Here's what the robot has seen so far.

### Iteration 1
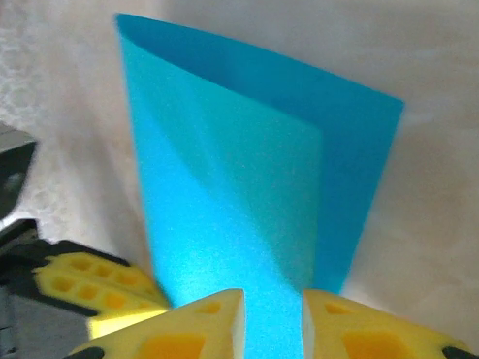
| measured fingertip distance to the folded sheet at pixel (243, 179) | 4 cm |

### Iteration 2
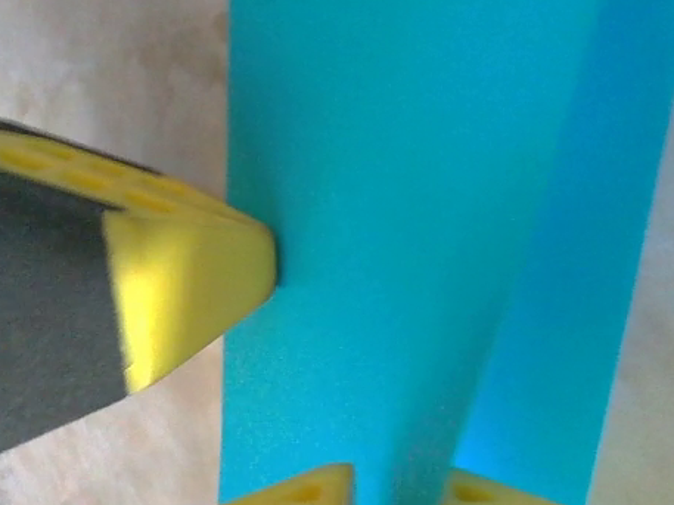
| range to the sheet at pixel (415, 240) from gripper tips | 4 cm |
